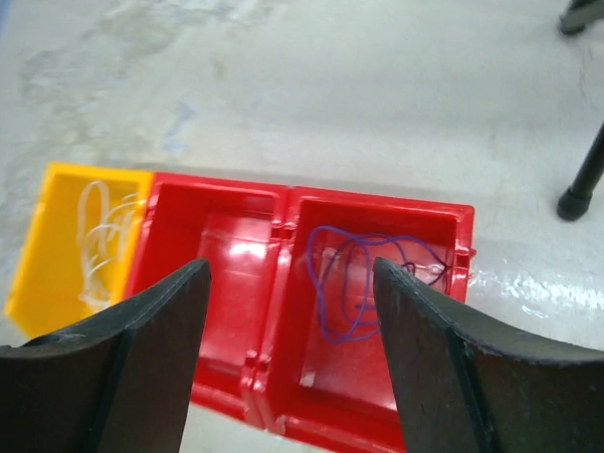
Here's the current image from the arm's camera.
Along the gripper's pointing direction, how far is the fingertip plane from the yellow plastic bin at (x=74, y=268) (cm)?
Roughly 12.8 cm.
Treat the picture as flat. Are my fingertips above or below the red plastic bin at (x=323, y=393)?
In the picture, the fingertips are above the red plastic bin at (x=323, y=393).
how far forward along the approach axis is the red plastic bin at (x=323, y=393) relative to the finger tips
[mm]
Close to 12 mm.
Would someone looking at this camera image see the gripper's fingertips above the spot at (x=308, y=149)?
No.
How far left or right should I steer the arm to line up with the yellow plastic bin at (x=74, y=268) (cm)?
For the yellow plastic bin at (x=74, y=268): 21.7 cm to the left.
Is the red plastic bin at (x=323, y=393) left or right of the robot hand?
Pretty sure it's right.
